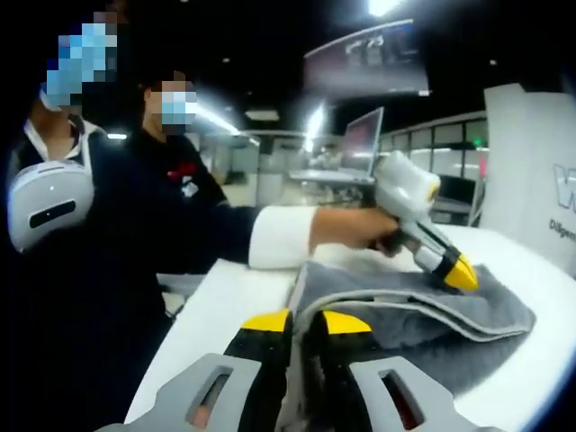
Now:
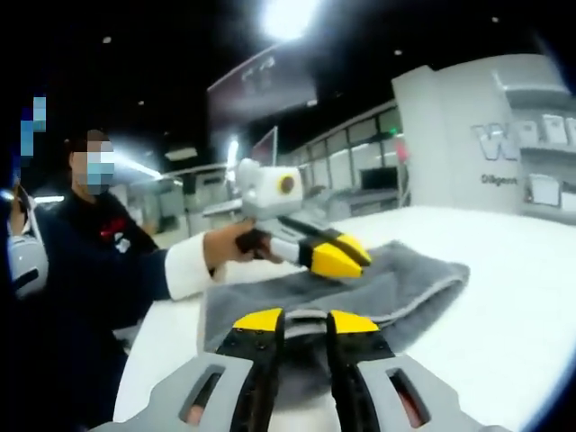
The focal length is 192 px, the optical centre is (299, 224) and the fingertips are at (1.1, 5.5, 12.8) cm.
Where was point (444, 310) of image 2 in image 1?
[514, 350]
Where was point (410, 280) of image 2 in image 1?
[500, 309]
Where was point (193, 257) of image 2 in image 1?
[294, 231]
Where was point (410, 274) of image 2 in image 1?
[500, 303]
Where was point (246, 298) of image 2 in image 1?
[354, 285]
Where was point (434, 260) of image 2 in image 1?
[517, 299]
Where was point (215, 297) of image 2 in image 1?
[316, 277]
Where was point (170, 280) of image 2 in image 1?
[255, 245]
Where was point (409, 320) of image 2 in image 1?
[491, 350]
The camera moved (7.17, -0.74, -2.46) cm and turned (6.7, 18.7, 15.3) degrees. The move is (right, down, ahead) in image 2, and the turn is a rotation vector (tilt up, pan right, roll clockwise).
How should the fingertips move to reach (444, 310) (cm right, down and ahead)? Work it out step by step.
Match in image 1: (514, 350)
Lens distortion: too large to triangulate
Estimated depth: about 15.5 cm
Right of the camera: about 16.4 cm
Down from the camera: about 9.7 cm
Offset = (right, down, depth) - fingertips = (16.4, 9.7, 15.5) - (1.1, 5.5, 12.8) = (15.3, 4.2, 2.7) cm
Between the fingers? no
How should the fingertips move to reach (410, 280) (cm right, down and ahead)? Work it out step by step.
Match in image 1: (500, 309)
Lens distortion: too large to triangulate
Estimated depth: about 19.5 cm
Right of the camera: about 13.3 cm
Down from the camera: about 6.7 cm
Offset = (right, down, depth) - fingertips = (13.3, 6.7, 19.5) - (1.1, 5.5, 12.8) = (12.2, 1.2, 6.7) cm
Between the fingers? no
